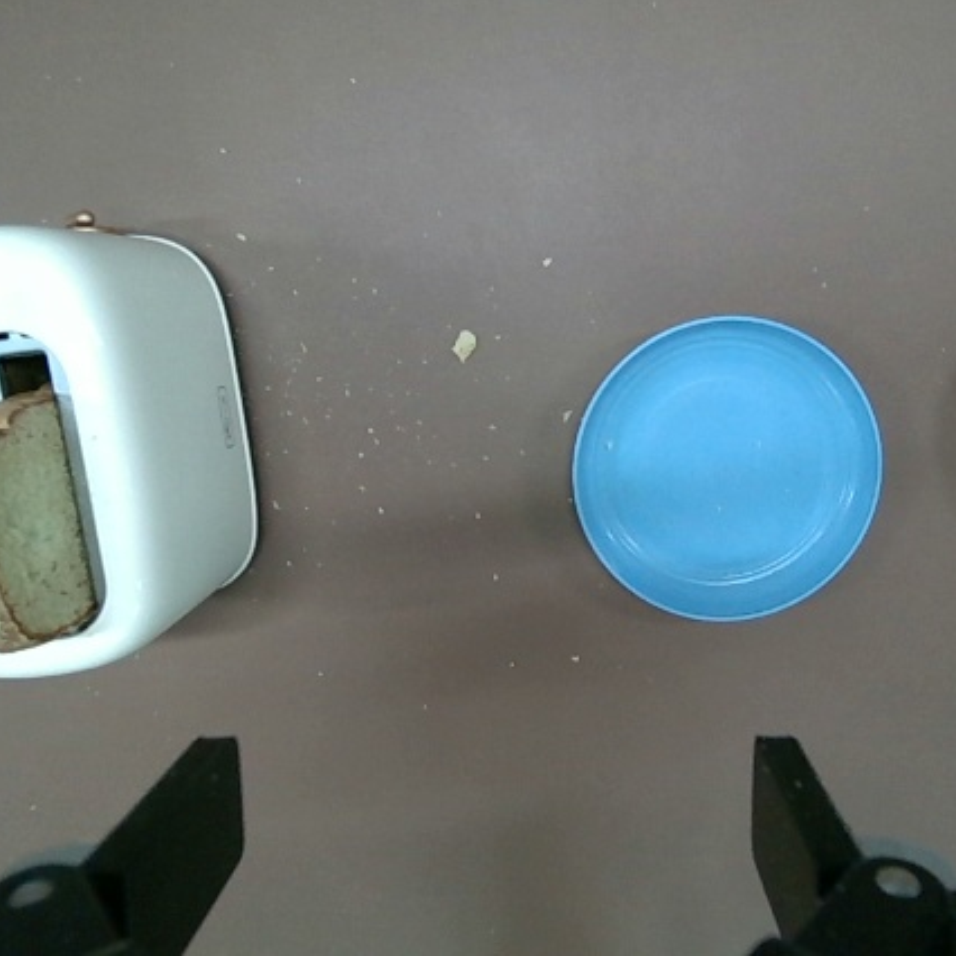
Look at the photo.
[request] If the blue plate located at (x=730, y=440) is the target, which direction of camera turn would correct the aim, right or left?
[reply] right
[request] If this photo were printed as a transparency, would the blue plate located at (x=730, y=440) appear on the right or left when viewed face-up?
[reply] right
